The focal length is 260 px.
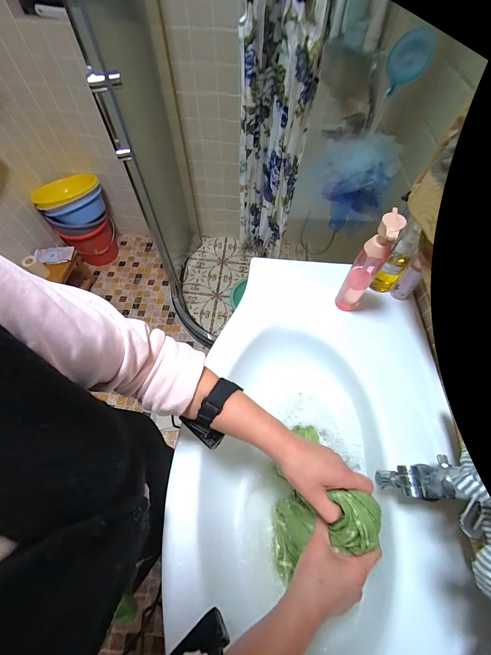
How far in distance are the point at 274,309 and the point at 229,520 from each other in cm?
49.7

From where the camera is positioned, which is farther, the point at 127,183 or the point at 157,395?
the point at 127,183

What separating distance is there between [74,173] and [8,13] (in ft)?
2.37

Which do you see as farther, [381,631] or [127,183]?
[127,183]

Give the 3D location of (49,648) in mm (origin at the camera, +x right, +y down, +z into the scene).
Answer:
(-142, 233, 186)

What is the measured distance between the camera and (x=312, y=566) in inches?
11.71

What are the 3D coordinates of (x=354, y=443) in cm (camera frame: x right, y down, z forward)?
(23.3, 25.0, 55.3)

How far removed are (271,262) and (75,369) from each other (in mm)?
567

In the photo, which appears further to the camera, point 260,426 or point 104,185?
point 104,185

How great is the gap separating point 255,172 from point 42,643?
700 mm

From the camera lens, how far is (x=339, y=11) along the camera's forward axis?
3.367 ft

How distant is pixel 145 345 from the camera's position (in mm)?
299

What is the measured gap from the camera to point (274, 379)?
599 mm

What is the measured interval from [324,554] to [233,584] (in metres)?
0.23

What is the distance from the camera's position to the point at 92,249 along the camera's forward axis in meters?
1.96

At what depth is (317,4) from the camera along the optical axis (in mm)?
360

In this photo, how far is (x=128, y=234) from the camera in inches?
85.96

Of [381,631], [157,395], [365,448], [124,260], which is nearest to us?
[157,395]

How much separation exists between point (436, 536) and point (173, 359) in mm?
504

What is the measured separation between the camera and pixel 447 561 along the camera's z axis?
1.310ft

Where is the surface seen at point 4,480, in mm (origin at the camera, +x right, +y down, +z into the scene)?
(-155, 98, 165)

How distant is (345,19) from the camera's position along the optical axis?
111.9 cm

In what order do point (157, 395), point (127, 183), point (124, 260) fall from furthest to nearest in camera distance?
point (124, 260), point (127, 183), point (157, 395)
